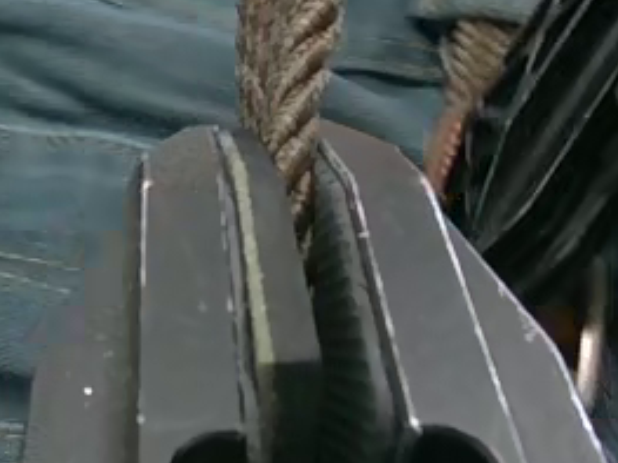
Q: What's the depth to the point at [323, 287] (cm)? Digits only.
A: 7.3
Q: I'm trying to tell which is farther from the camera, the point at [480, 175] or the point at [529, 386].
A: point at [480, 175]
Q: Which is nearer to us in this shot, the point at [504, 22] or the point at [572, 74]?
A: point at [572, 74]
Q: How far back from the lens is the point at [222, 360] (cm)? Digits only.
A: 6.2
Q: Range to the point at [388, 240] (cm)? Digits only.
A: 7.1
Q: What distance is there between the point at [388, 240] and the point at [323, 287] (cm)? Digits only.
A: 0.7
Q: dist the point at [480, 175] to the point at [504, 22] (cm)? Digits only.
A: 8.1
